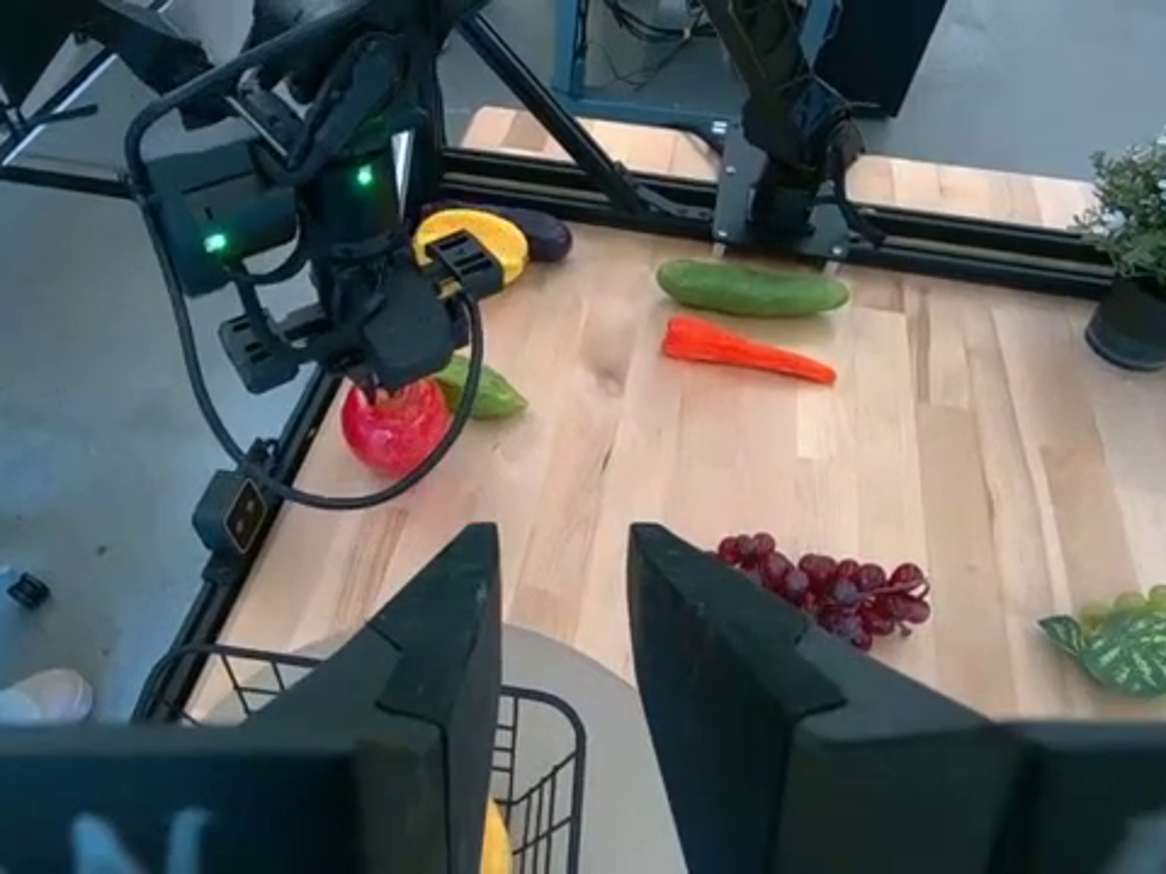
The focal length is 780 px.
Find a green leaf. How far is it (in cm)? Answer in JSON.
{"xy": [1140, 654], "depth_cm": 47.0}
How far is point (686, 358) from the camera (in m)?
0.690
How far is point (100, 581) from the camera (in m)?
1.510
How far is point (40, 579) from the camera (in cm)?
150.8
